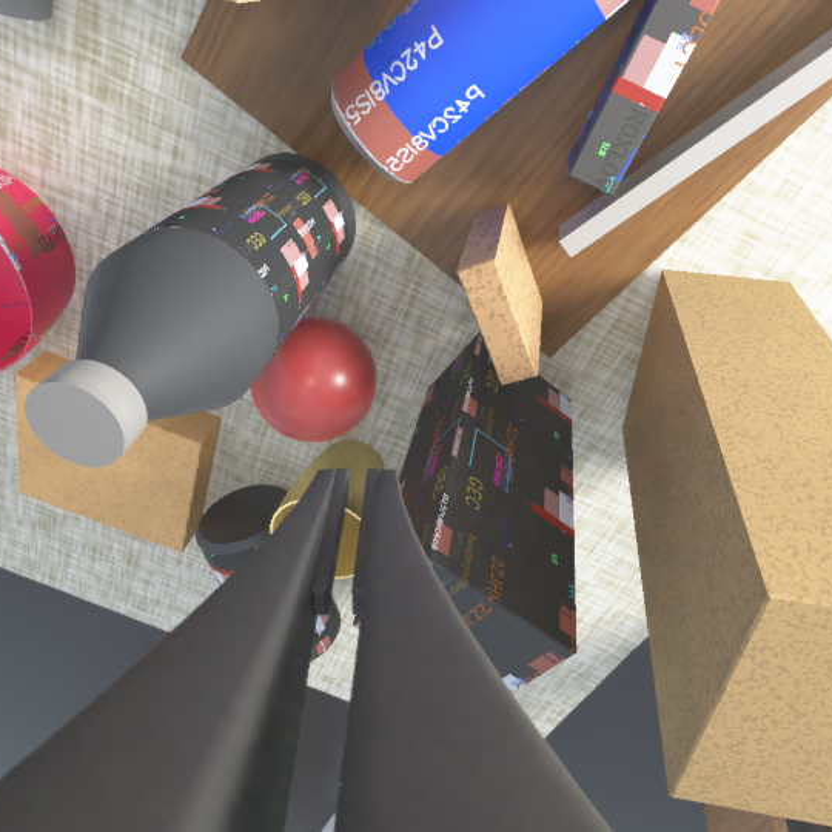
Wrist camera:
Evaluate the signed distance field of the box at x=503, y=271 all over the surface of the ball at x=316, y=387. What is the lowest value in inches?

3 inches

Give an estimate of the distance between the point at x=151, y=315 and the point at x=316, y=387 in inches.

5 inches

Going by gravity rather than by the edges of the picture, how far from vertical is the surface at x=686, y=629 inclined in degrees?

0°

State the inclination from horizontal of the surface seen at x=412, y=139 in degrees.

27°

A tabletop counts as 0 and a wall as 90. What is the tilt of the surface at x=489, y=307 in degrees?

0°

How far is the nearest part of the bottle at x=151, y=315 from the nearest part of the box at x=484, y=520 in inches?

3 inches

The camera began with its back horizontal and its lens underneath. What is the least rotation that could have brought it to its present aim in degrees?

36°

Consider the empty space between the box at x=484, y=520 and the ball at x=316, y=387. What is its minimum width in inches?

1 inch

